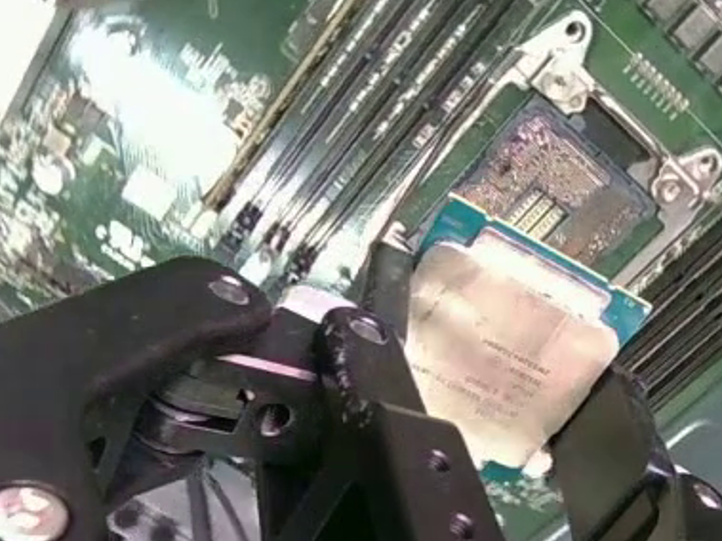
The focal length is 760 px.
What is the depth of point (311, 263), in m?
0.239
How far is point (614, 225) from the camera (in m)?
0.232
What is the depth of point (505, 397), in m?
0.154
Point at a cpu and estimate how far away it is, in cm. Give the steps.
Pixel: (507, 338)
Opposite edges: (410, 294), (584, 396)
Apparent span = sqrt((584 - 410)^2 + (396 - 294)^2) = 202 px
Real span ≈ 4.1 cm
Depth = focal length * real span / apparent span = 760 * 4.1 / 202 = 15.4 cm
